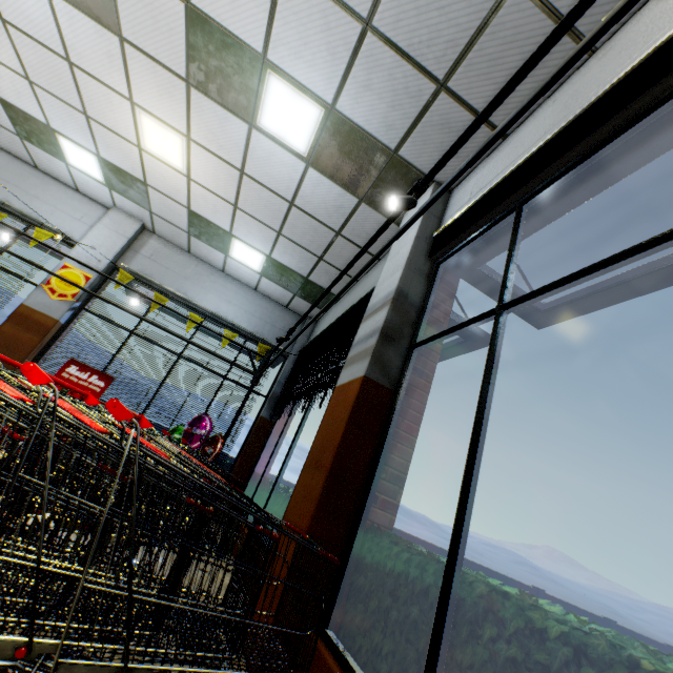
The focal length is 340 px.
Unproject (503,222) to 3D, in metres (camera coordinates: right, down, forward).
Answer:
(1.50, -1.03, 3.03)

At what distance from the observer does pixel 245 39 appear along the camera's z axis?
12.0 feet

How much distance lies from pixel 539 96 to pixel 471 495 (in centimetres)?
192

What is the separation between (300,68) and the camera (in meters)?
3.70

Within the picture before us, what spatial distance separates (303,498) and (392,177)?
12.9ft

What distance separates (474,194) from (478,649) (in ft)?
12.0

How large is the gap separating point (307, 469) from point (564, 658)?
2.26 m

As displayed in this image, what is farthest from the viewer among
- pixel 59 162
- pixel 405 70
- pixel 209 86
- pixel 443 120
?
pixel 59 162

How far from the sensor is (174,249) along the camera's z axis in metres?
8.12

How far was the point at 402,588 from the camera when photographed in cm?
205

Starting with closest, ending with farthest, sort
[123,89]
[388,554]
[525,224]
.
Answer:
[388,554] → [525,224] → [123,89]

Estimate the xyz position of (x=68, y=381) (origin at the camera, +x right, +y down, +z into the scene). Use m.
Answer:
(-4.86, 0.81, 6.11)

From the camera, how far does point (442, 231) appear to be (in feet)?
11.3

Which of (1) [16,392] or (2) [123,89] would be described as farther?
(2) [123,89]

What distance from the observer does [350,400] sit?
307cm

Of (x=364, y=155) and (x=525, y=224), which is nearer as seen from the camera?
(x=525, y=224)

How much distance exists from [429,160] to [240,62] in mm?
2465

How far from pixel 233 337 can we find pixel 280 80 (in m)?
5.22

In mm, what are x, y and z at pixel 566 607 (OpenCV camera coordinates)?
(13283, 15654, 19453)

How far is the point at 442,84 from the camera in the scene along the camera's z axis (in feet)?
11.0

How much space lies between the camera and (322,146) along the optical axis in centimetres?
441

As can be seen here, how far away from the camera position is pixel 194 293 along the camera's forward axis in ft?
26.2

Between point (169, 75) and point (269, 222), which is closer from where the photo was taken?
point (169, 75)
